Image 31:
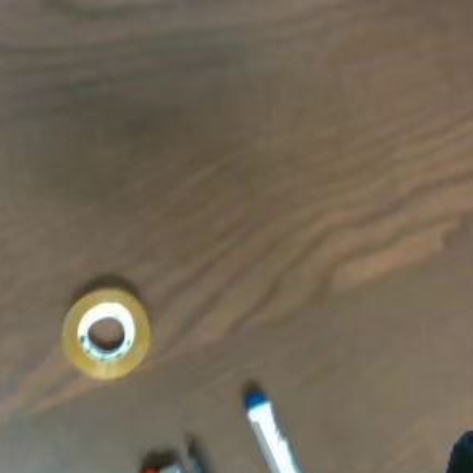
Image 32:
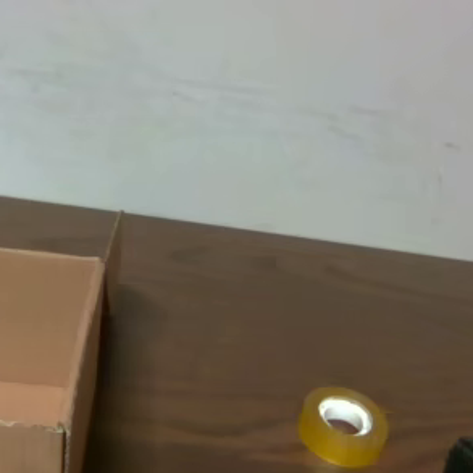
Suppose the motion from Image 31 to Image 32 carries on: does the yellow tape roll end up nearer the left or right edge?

Right

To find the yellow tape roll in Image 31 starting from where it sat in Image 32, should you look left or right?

Left

